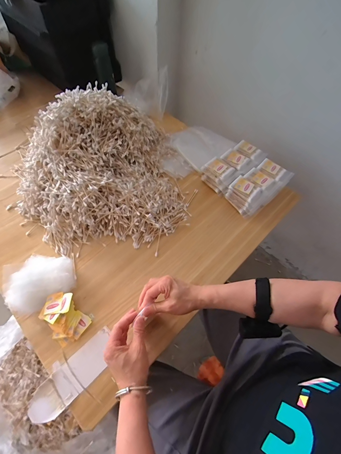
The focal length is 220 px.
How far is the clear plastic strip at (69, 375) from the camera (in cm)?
41.7
